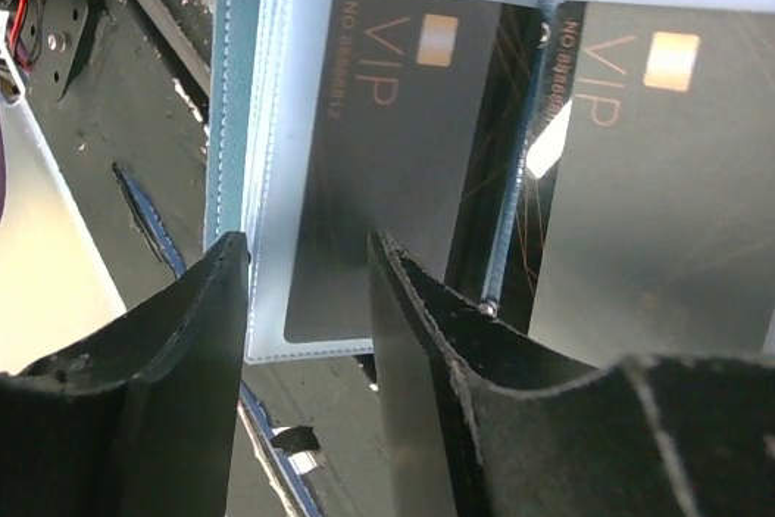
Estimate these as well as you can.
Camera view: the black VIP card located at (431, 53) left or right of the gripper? right
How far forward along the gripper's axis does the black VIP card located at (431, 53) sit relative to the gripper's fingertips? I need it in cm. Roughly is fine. 3
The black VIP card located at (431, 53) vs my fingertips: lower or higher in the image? higher
